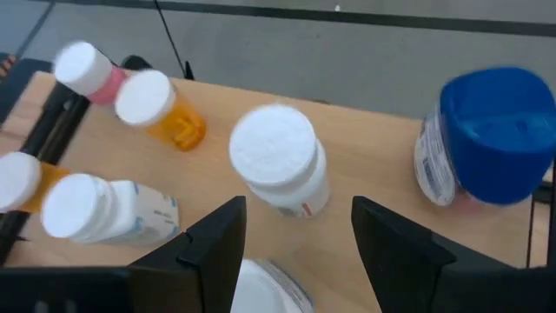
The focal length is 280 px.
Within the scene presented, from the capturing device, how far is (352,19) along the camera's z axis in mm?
1414

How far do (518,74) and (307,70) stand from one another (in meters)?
1.302

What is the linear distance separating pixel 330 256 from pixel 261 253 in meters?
0.052

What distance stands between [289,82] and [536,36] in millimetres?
1073

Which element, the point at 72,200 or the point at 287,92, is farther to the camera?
the point at 287,92

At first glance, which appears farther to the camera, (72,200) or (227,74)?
(227,74)

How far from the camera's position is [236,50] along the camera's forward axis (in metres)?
1.516

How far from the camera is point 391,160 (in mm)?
218

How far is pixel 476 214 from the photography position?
0.633 feet

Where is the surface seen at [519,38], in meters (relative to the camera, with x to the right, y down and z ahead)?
(1.052, -0.515, 1.209)

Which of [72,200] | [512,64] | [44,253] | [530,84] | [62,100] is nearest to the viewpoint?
[530,84]

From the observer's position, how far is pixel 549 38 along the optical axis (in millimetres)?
1184

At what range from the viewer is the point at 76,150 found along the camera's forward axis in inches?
11.63

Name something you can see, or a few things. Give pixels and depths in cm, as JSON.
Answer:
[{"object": "white-capped bottle", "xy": [278, 156], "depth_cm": 13.8}]

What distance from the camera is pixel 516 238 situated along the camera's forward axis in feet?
0.601

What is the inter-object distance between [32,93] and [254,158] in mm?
376

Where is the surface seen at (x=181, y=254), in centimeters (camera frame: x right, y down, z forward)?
(-2.1, 2.1, 6.2)

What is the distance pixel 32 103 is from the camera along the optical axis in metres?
0.349
